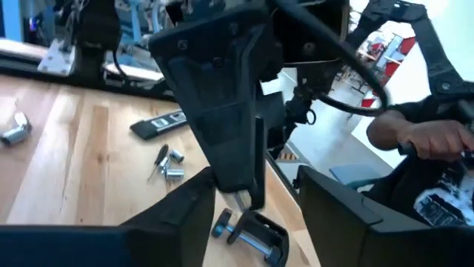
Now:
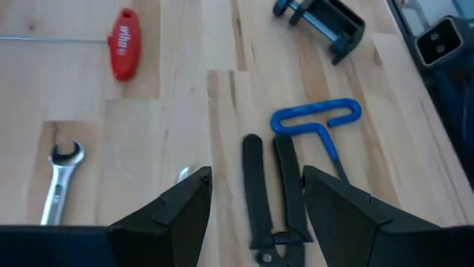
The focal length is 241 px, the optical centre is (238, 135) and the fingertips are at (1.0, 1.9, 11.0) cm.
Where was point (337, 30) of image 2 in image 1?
[267, 242]
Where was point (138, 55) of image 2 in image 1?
out of view
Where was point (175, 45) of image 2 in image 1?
out of view
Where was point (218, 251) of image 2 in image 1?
out of view
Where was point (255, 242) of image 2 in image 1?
out of view
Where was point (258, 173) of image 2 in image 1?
out of view
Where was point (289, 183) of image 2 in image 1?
out of view
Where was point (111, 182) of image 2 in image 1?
out of view
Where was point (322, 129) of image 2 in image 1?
out of view
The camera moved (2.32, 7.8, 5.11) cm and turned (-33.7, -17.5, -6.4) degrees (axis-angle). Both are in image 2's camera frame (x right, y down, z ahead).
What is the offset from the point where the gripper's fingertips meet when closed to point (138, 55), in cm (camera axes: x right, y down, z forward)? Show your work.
In image 1: out of view, so can't triangulate
Depth ≈ 22.0 cm
Right of the camera = (x - centre x) × depth / focal length = (138 - 238) × 22.0 / 241 = -9.1 cm
Down from the camera = (y - centre y) × depth / focal length = (55 - 135) × 22.0 / 241 = -7.3 cm
Offset = (right, down, depth) - fingertips = (-9.1, -7.3, 22.0) - (1.0, 1.9, 11.0) = (-10.1, -9.2, 11.0) cm
Would the fingertips close on that exact spot? no
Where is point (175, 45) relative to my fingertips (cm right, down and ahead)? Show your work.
In image 1: out of view, so can't triangulate
Depth ≈ 24.0 cm
Right of the camera = (x - centre x) × depth / focal length = (175 - 238) × 24.0 / 241 = -6.3 cm
Down from the camera = (y - centre y) × depth / focal length = (45 - 135) × 24.0 / 241 = -9.0 cm
Offset = (right, down, depth) - fingertips = (-6.3, -9.0, 24.0) - (1.0, 1.9, 11.0) = (-7.3, -10.9, 13.0) cm
Would the fingertips close on that exact spot? no
